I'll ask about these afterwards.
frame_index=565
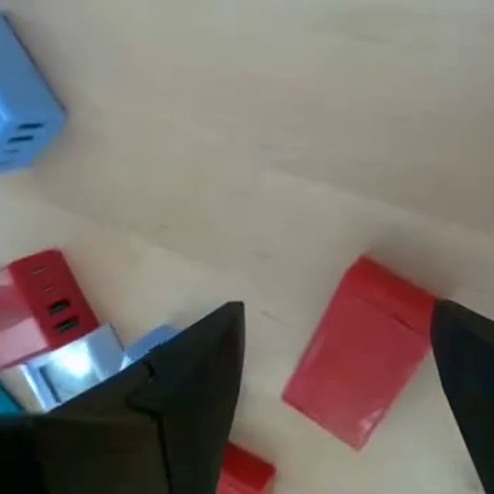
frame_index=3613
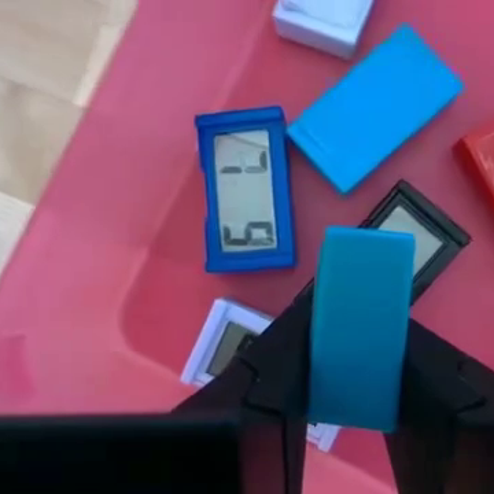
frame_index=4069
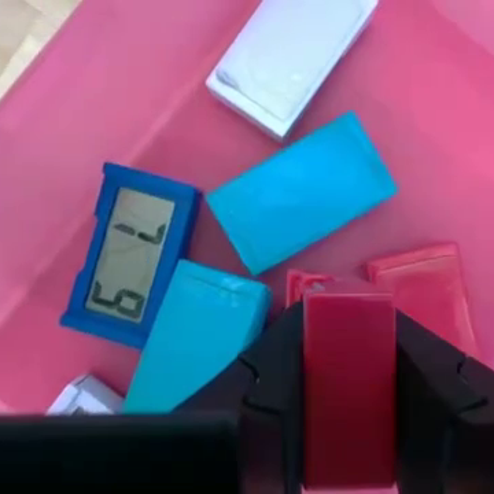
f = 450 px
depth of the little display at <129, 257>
16.3 centimetres
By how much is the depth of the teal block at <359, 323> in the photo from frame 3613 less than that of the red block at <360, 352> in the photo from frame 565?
7.0 centimetres
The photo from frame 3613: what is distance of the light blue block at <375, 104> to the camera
16.8 centimetres
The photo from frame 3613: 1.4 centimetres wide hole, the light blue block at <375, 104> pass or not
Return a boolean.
false
